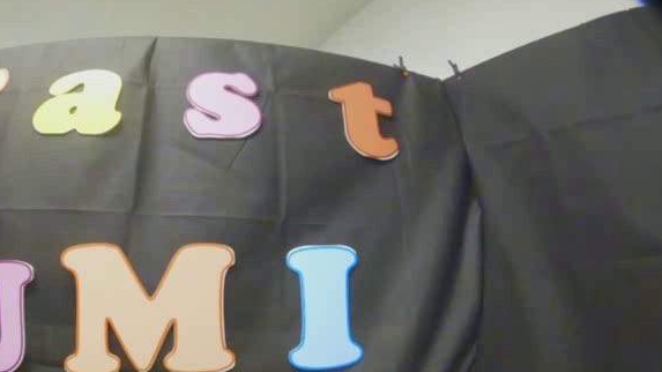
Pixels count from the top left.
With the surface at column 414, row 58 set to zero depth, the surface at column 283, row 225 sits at -697 mm.
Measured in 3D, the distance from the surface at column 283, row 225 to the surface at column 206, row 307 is 256 mm.
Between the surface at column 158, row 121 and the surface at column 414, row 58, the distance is 1135 mm.
